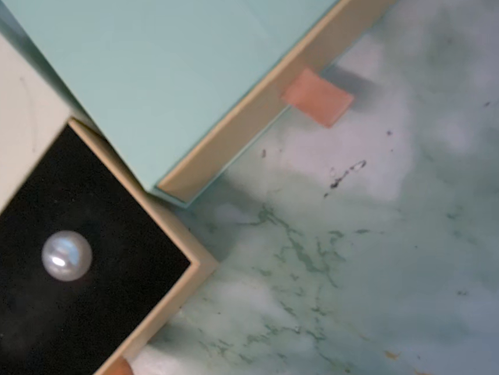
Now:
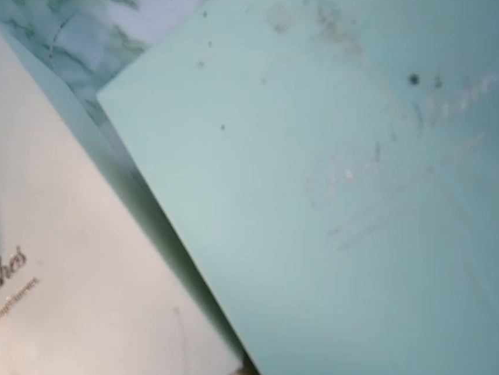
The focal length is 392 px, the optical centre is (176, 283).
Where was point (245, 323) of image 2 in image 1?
[70, 74]
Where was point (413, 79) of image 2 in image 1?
out of view
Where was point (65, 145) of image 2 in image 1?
out of view
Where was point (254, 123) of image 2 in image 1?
out of view
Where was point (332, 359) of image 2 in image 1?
[135, 84]
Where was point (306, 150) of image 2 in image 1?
out of view
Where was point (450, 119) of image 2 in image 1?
out of view
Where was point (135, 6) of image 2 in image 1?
out of view
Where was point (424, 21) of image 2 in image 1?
out of view
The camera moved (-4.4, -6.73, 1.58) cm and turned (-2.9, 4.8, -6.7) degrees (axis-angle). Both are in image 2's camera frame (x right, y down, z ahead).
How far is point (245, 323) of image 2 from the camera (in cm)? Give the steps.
In image 1: (70, 74)
Lens distortion: small, but non-square pixels can throw off triangulation
Depth by eye ≈ 8.1 cm
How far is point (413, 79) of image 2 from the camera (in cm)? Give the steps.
In image 1: out of view, so can't triangulate
Depth by eye ≈ 7.4 cm
